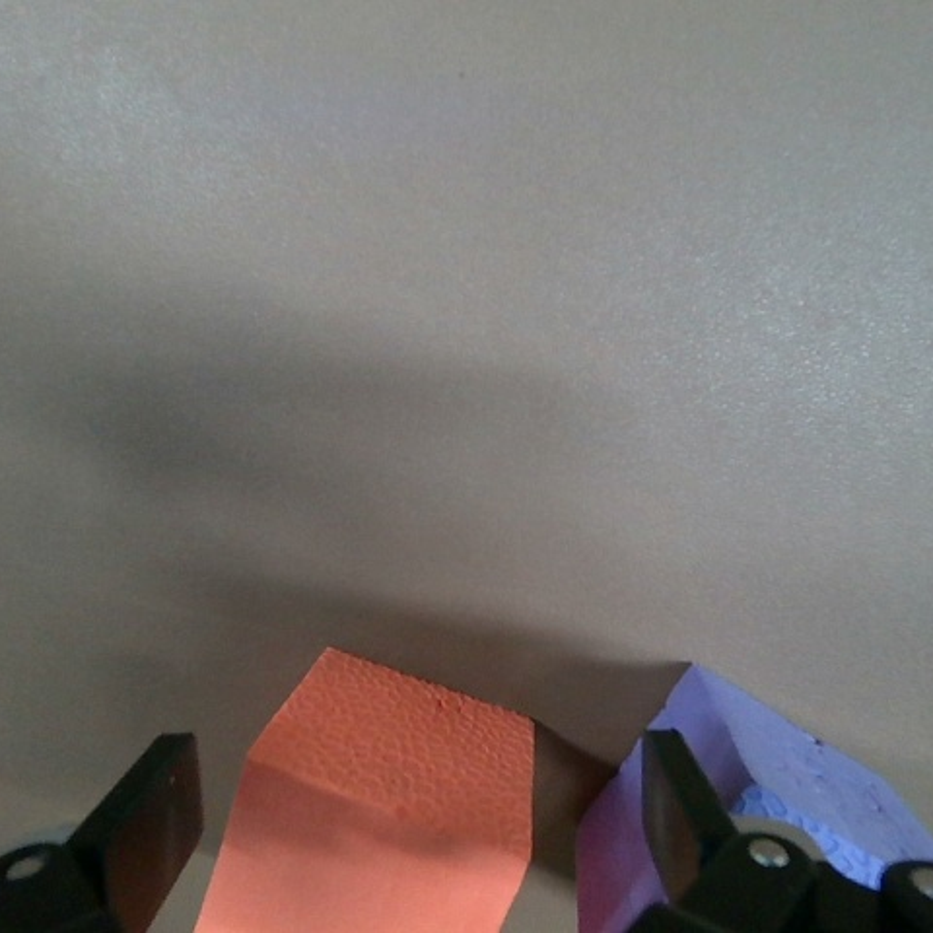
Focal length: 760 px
Q1. Gripper needs to face the orange block at pixel (x=397, y=797). What's the shift across and up/down, in centimetres?
A1. 0.4 cm left, 0.2 cm down

